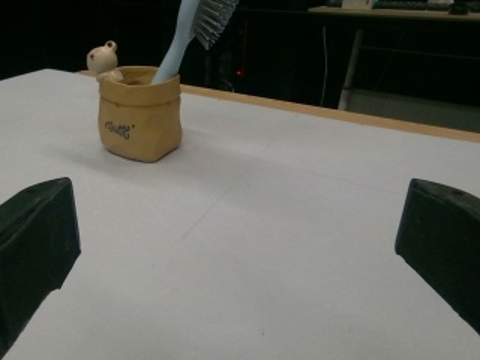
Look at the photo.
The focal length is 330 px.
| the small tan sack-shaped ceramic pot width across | 76 millimetres |
